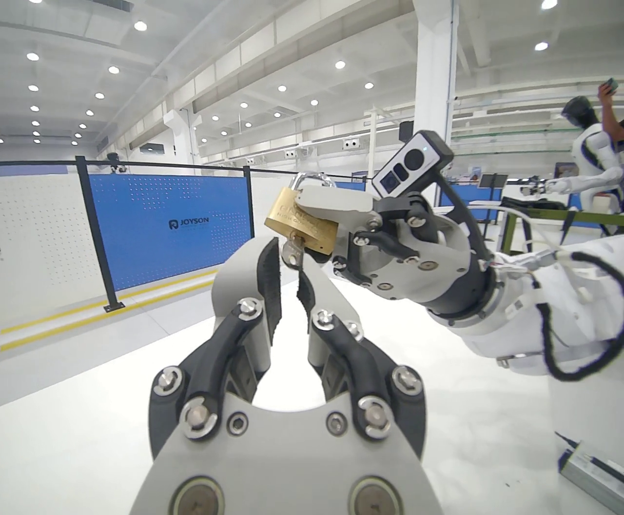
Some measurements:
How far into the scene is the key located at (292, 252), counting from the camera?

About 0.139 metres.

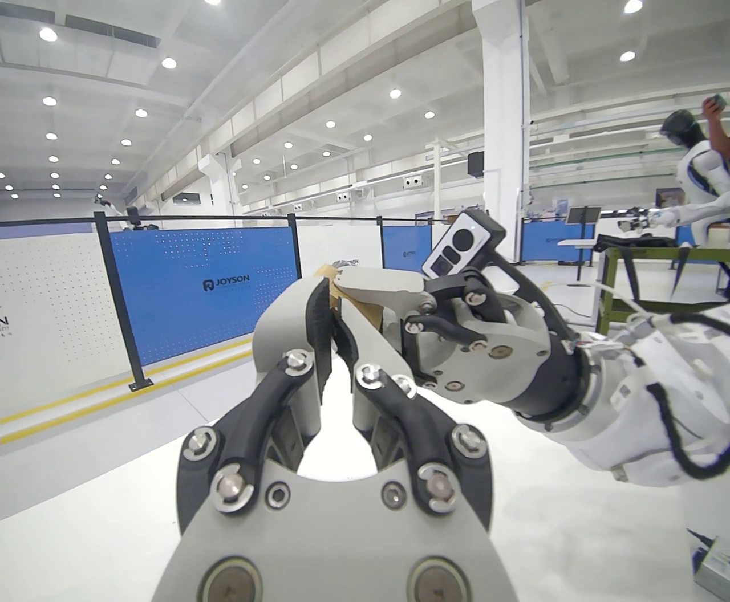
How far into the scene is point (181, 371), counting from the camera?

About 1.974 metres.

